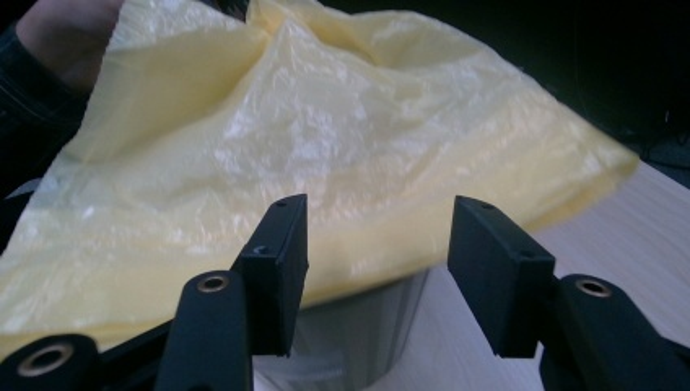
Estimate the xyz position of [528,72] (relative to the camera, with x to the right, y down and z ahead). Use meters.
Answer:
(0.813, -0.544, 1.558)

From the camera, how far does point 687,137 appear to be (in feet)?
4.868

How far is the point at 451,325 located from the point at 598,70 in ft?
5.055

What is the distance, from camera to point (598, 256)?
1.126 ft

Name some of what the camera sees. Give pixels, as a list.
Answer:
- bin (366, 326)

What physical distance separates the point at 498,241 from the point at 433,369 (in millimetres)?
245

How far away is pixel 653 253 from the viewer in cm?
34.1

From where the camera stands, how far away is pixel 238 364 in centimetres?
4.9

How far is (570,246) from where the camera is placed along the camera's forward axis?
1.160 ft

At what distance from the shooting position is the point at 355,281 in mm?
126

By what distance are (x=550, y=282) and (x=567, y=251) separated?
335mm

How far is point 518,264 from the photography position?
0.070m

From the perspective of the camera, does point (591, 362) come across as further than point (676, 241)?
No

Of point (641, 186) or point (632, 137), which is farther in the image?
point (632, 137)

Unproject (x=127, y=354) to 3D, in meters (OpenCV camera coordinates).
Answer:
(-0.037, 0.027, 0.060)

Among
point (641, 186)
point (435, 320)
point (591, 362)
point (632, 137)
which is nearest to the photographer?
point (591, 362)

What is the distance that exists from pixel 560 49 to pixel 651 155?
56.8 centimetres

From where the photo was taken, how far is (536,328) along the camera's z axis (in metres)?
0.074
